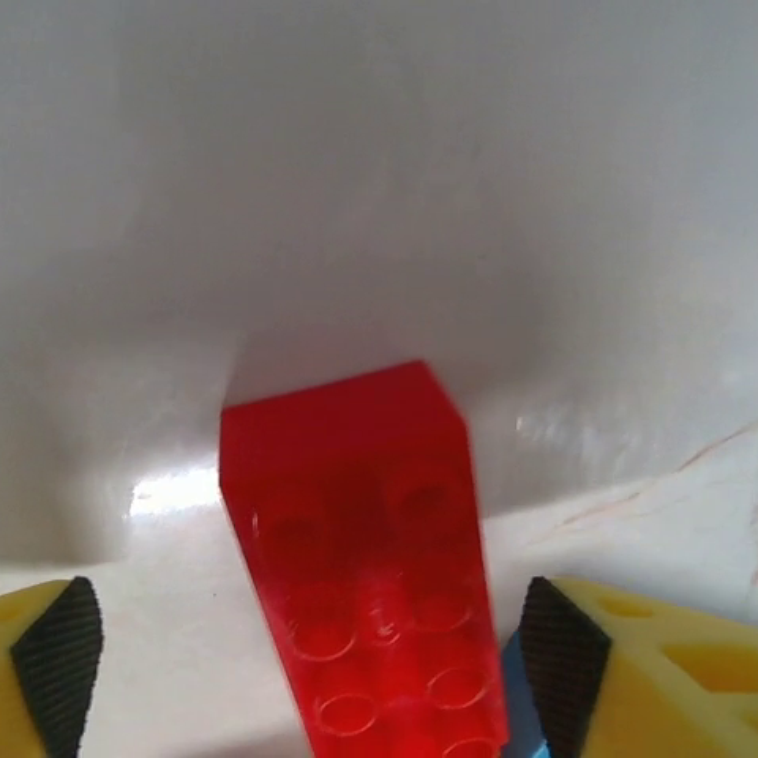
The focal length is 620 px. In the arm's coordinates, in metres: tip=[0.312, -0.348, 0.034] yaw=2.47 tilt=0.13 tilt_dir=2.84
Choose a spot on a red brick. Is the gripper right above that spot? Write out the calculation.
Red brick: at (365, 539)
Going straight down, the gripper lands at: (309, 609)
Error right in the picture ≈ 0.007 m
Error up in the picture ≈ 0.017 m
Picture right, in the arm's axes = (cos(yaw), sin(yaw)) = (cos(2.47), sin(2.47)) = (-0.783, 0.622)
Picture up, in the arm's axes = (-sin(yaw), cos(yaw)) = (-0.622, -0.783)
Move = error right * picture right + error up * picture up = 0.007 * (-0.783, 0.622) + 0.017 * (-0.622, -0.783) = (-0.016, -0.009) m
Goal = tip + move = (0.312, -0.348) + (-0.016, -0.009) = (0.296, -0.357) m
Length of the move = sqrt((-0.016)^2 + (-0.009)^2) = 0.018 m
Lined up (within 0.02 m)? 0.018 < 0.02, so yes
